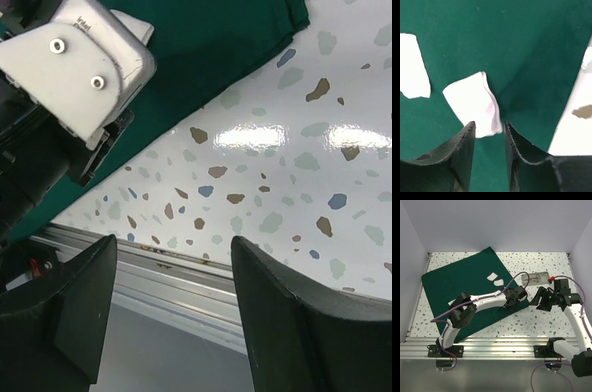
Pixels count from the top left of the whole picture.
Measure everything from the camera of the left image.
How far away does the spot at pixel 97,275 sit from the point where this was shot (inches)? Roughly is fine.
Roughly 4 inches
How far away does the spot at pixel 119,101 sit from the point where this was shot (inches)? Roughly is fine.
Roughly 5 inches
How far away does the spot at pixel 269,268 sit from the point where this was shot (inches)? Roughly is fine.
Roughly 4 inches
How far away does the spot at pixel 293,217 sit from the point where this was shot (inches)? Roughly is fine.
Roughly 11 inches
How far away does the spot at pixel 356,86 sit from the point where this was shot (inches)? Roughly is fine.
Roughly 9 inches
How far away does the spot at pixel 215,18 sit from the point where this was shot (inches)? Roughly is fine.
Roughly 10 inches
